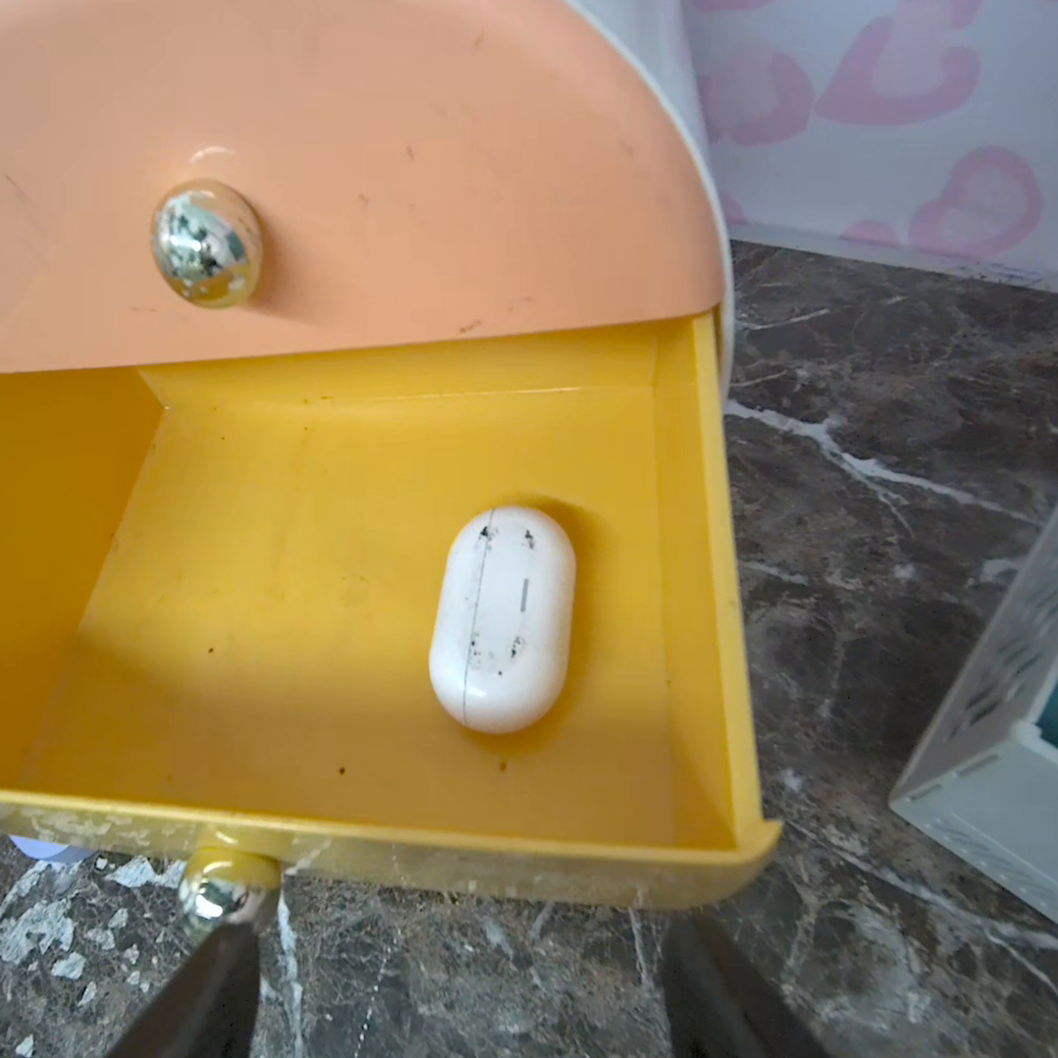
grip width for the small metal knob seen at [207, 232] ... 0.9 inches
depth of the small metal knob seen at [207, 232] ... 5.3 inches
